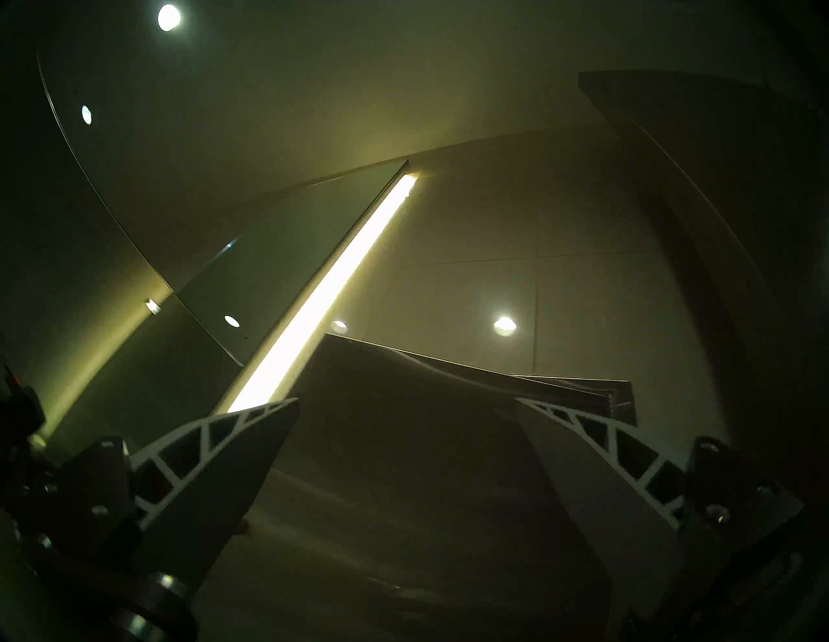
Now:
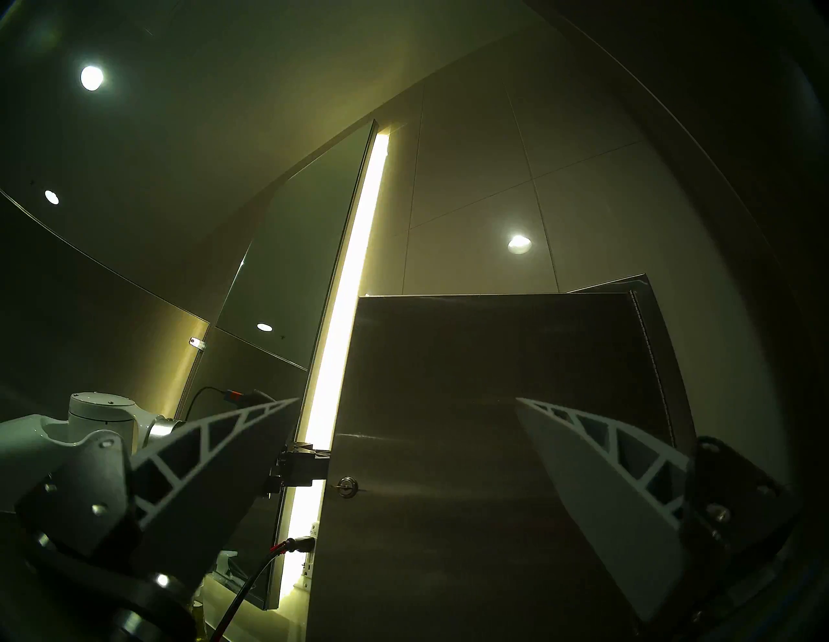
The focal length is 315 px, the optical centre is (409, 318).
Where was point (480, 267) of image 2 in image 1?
[460, 323]
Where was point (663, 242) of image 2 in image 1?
[655, 353]
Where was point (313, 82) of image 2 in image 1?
[364, 108]
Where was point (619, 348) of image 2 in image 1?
hidden
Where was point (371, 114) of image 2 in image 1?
[405, 157]
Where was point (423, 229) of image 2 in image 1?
[416, 271]
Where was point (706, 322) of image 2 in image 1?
[684, 448]
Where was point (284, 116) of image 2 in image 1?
[326, 129]
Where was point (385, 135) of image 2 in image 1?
[412, 178]
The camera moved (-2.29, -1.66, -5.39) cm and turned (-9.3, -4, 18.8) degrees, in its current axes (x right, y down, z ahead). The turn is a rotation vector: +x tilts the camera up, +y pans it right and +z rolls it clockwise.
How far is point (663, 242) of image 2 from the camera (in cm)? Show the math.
Match in image 1: (655, 353)
Lens distortion: too large to triangulate
Estimated depth ≈ 41.8 cm
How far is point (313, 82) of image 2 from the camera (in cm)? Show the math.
Match in image 1: (364, 108)
Lens distortion: too large to triangulate
Estimated depth ≈ 122.9 cm
